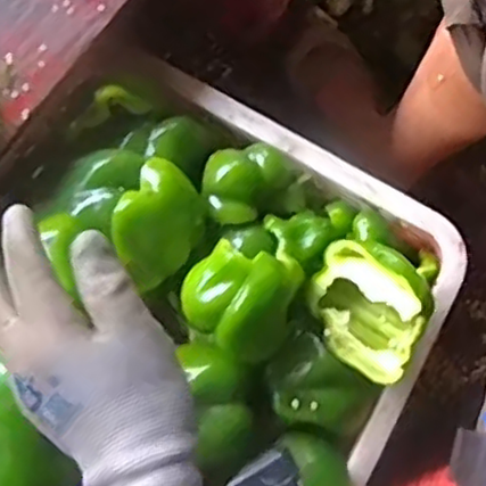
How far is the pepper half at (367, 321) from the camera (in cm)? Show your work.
Edges: (379, 243), (379, 386)
Physical size ≈ 9.4 cm
Apparent size = 386 − 243 = 143 px
Focal length ≈ 770 px
Distance from the camera = focal length × physical size ÷ apparent size = 770 × 9.4 ÷ 143 = 50.6 cm
